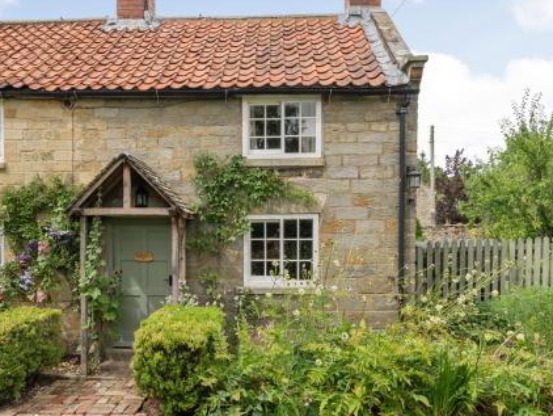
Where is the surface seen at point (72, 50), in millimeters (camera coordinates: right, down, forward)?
(-4432, -3426, 10058)

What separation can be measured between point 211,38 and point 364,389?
795 centimetres

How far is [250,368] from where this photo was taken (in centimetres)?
631

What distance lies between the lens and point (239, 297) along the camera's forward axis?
9178 millimetres

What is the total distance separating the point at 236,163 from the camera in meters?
9.04

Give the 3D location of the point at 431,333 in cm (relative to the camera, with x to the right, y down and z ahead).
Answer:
(224, 183, 795)

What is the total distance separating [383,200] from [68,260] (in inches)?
230

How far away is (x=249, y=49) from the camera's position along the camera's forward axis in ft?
34.1

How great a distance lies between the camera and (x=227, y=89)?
28.8 feet

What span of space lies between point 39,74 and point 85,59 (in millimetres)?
1057

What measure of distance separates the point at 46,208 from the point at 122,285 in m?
2.05

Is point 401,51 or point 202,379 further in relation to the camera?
point 401,51

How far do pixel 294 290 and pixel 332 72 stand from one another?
4.03 meters

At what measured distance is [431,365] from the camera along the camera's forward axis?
6407mm

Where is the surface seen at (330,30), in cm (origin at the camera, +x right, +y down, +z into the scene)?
(122, -405, 1129)

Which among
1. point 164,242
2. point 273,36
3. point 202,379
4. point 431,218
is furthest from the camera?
point 431,218

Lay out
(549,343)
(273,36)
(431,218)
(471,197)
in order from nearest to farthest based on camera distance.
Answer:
(549,343)
(273,36)
(471,197)
(431,218)

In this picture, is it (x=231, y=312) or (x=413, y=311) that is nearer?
(x=413, y=311)

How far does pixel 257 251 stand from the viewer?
9.41 m

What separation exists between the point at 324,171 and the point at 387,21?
14.7 ft

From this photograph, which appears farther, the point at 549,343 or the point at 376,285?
the point at 376,285

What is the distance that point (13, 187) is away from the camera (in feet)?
29.0

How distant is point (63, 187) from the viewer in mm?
8878
